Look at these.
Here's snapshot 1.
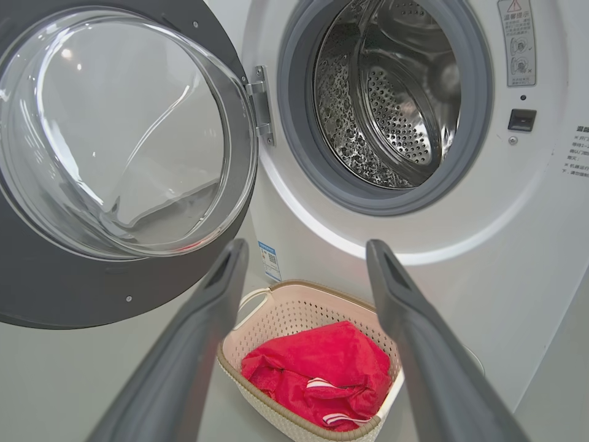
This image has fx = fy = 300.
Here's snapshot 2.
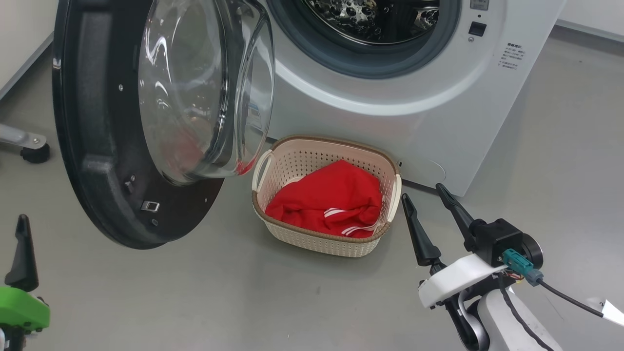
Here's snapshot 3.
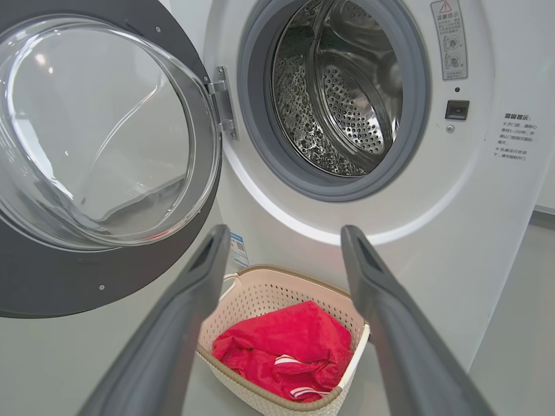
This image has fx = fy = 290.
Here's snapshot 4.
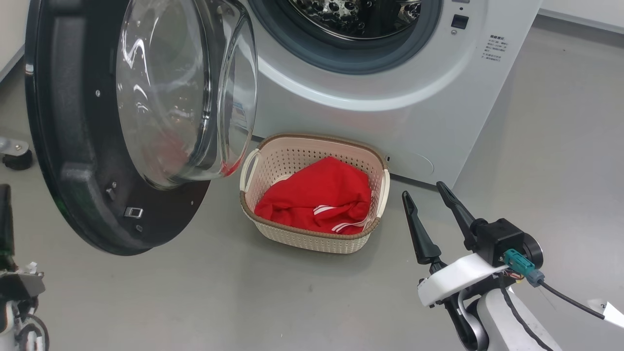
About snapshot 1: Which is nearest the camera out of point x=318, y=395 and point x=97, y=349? Point x=318, y=395.
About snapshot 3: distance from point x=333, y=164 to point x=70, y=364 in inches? 27.1 in.
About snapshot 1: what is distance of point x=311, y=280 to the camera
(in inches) 24.4 in.
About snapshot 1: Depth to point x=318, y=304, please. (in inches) 22.2 in.
